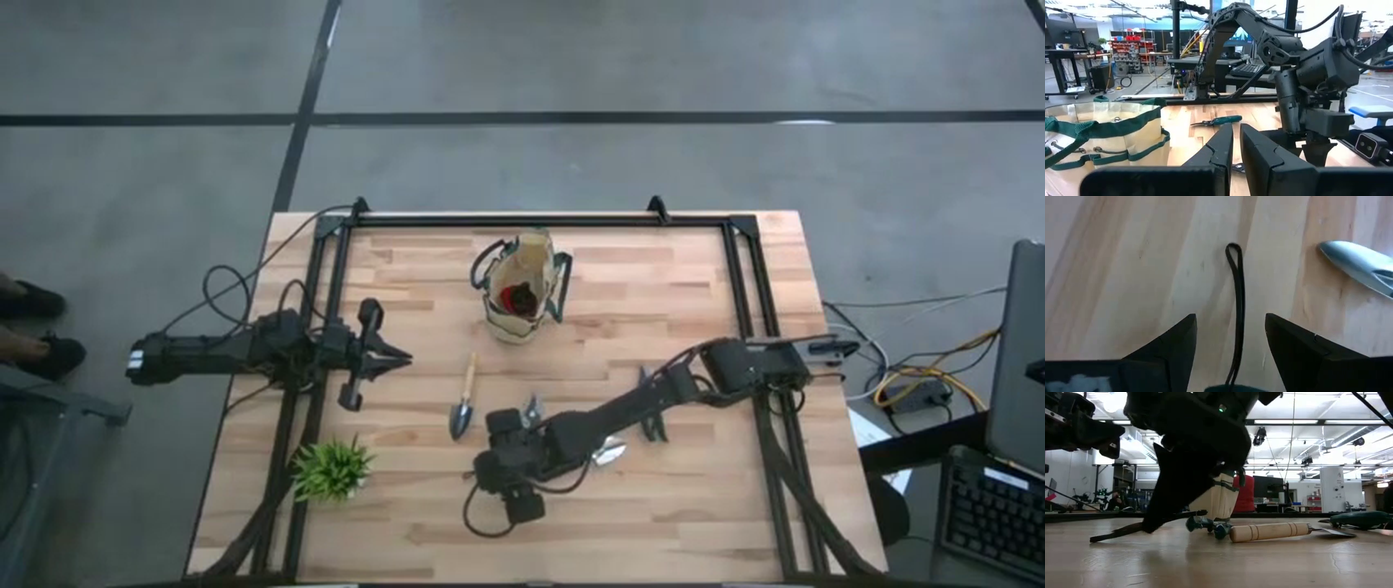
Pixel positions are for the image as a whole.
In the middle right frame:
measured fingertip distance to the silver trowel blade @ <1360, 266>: 109 millimetres
